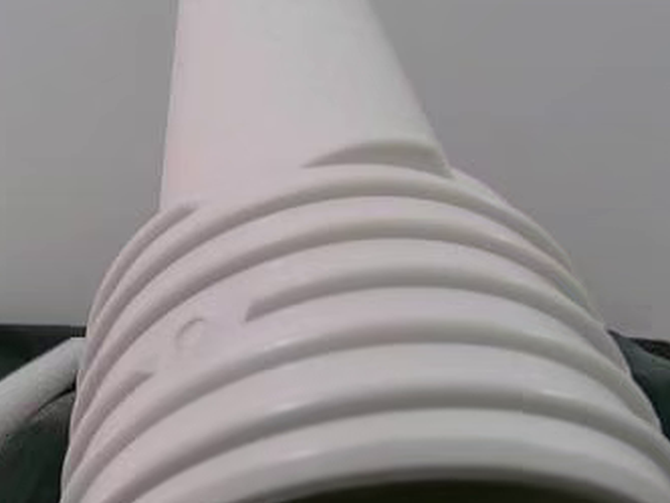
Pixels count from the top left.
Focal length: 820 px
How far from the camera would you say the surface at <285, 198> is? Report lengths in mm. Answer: approximately 63 mm
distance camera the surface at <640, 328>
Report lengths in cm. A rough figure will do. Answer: approximately 57 cm
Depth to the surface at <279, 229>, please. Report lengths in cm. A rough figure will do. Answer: approximately 6 cm
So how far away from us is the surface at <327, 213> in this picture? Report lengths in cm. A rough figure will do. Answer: approximately 6 cm
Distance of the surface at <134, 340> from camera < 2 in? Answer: no
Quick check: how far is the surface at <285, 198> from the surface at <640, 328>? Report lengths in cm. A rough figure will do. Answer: approximately 56 cm
